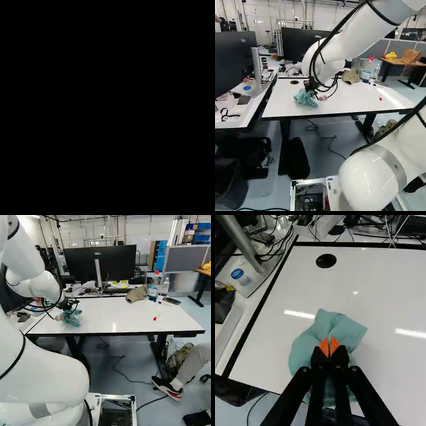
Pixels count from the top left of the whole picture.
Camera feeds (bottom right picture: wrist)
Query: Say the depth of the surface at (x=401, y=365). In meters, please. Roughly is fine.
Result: About 0.23 meters.
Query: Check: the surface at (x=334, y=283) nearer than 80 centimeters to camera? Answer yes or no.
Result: yes
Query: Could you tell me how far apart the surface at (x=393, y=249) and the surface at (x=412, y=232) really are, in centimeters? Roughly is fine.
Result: They're about 12 centimeters apart.
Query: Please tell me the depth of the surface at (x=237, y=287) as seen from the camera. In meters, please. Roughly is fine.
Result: It's 0.51 meters away.
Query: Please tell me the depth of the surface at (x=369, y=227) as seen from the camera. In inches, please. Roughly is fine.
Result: The camera is 19 inches from the surface at (x=369, y=227).
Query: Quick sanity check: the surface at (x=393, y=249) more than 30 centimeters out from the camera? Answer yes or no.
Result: yes
